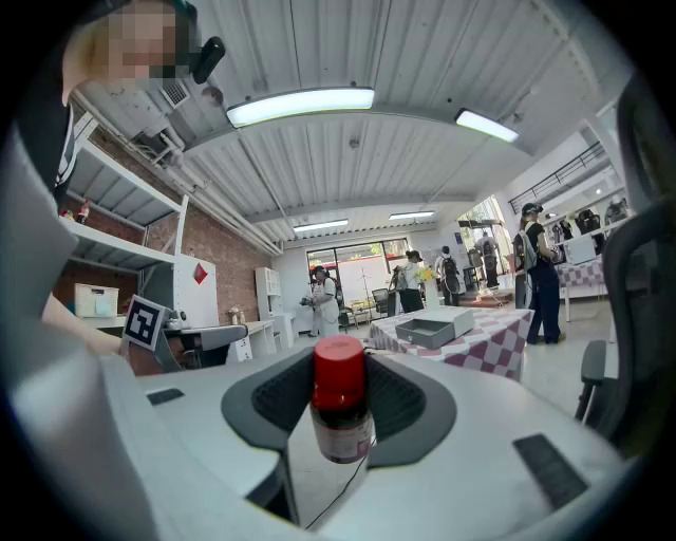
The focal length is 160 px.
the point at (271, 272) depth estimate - 4.1 m
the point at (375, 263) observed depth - 5.0 m
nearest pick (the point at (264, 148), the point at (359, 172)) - the point at (264, 148)
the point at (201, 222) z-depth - 2.0 m
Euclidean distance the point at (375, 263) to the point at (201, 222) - 4.5 m
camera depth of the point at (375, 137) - 1.8 m
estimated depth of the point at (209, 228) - 2.2 m
